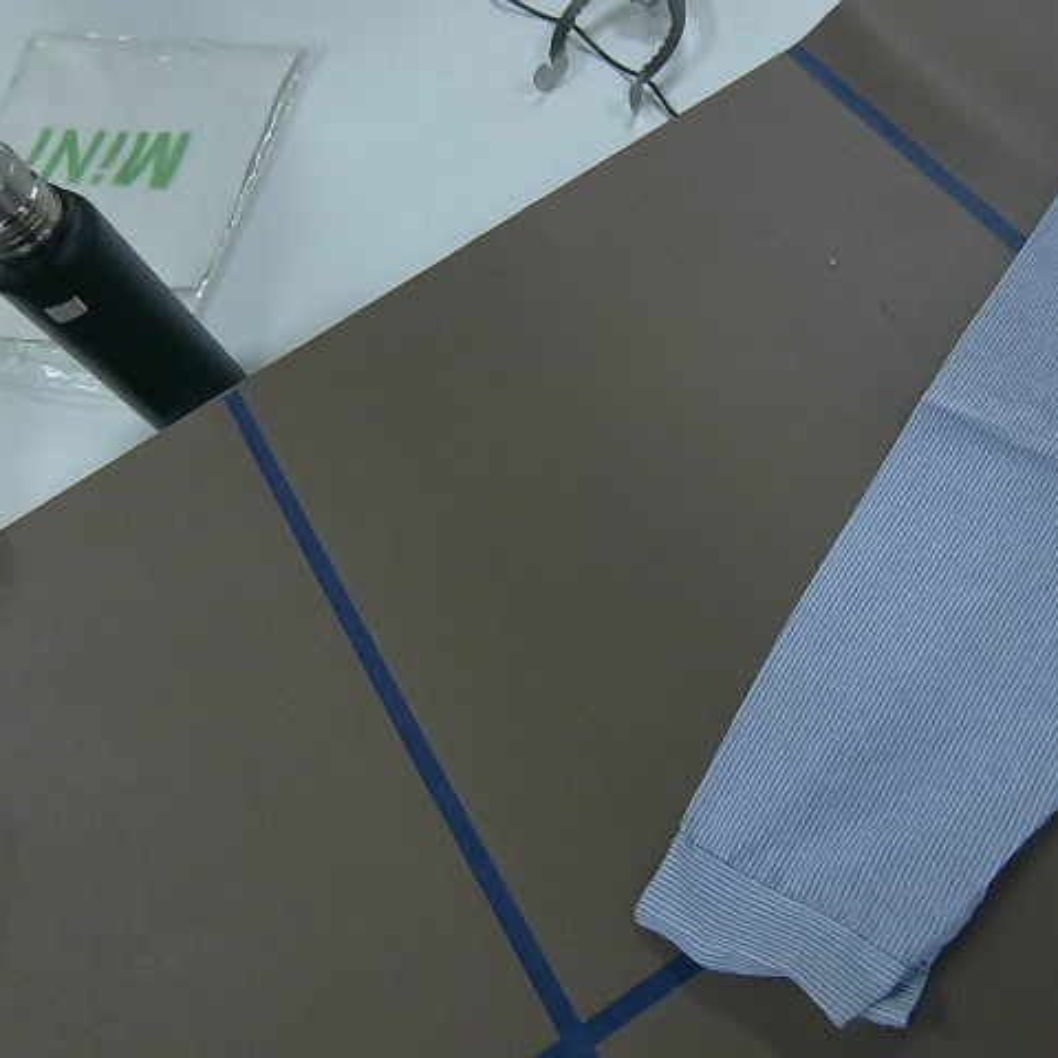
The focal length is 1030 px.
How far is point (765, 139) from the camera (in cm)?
60.5
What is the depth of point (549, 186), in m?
0.755
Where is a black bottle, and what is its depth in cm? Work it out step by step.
Location: (49, 252)
Edges: (38, 325), (122, 241)
Size in pixels = sqrt((122 - 38)^2 + (325 - 241)^2) = 119 px
True size ≈ 6.6 cm
Distance from the camera = focal length * true size / size in pixels = 1030 * 6.6 / 119 = 57.1 cm
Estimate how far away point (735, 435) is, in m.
0.527
